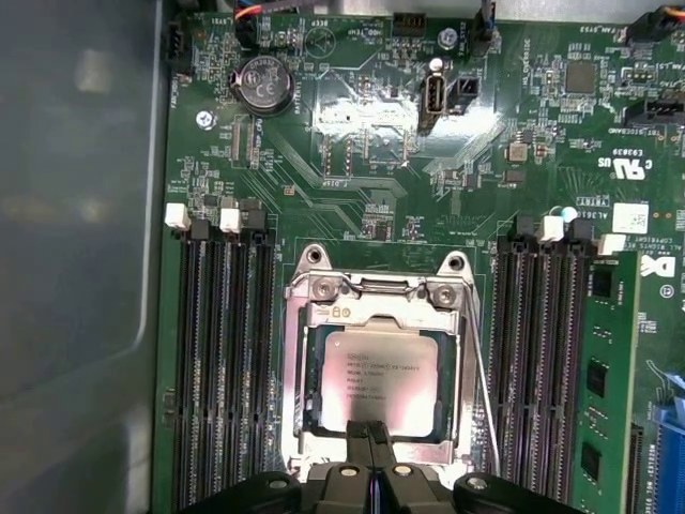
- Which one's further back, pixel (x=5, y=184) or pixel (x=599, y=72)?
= pixel (x=599, y=72)
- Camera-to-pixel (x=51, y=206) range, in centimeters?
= 11.5
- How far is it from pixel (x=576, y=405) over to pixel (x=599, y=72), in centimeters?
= 12.9
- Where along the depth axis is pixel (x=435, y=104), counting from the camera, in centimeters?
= 15.5
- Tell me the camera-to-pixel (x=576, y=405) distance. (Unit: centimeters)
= 16.1
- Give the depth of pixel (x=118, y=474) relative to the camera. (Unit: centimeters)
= 16.0
